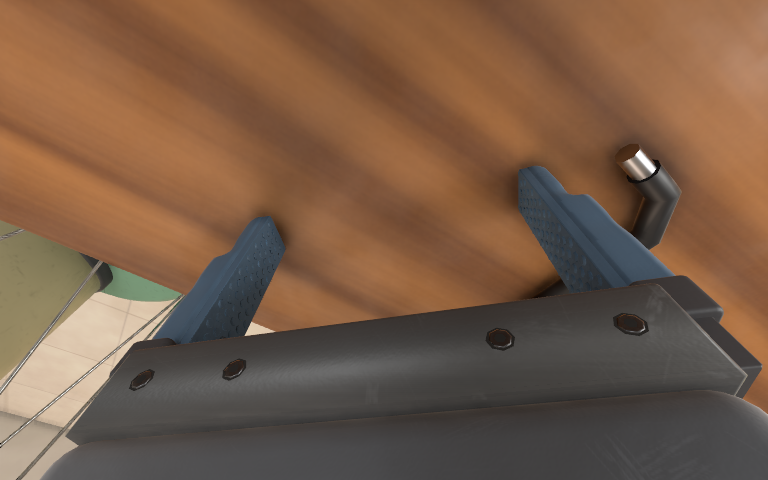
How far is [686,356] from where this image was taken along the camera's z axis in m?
0.048

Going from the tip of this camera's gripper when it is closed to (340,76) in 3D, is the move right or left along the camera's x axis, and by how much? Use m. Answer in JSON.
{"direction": "left", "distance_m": 0.020}

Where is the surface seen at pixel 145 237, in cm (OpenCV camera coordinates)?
(-11.7, -0.1, 16.4)

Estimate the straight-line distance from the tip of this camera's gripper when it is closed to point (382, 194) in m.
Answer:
0.010

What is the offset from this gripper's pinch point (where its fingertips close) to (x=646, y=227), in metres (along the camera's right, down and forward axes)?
(0.109, 0.007, -0.010)

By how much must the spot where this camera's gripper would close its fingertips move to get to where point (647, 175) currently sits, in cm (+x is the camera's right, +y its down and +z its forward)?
(9.8, -1.2, -2.3)

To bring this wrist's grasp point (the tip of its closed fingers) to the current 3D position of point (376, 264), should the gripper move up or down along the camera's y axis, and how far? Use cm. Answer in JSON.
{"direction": "down", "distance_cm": 2.5}

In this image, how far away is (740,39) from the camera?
11.2cm

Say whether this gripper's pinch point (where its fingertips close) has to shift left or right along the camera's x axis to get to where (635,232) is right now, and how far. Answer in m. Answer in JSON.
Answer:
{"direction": "right", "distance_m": 0.108}

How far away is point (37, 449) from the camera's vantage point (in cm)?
167.3

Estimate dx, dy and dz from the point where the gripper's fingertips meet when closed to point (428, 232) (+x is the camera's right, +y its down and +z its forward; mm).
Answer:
(17, 9, 6)

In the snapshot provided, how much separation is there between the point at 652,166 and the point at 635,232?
3.3 cm

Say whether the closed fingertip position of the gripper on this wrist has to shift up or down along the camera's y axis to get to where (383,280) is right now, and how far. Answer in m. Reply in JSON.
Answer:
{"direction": "down", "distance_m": 0.034}

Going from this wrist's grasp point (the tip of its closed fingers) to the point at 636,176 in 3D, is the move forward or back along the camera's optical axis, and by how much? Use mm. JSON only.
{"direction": "back", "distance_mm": 22}

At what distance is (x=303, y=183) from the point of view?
0.146 meters

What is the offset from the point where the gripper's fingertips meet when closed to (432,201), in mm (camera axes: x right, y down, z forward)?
(18, -5, -3)

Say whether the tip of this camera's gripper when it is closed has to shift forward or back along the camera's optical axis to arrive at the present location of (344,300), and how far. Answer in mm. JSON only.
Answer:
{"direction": "forward", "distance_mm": 32}

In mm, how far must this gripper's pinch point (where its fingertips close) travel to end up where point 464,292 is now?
63
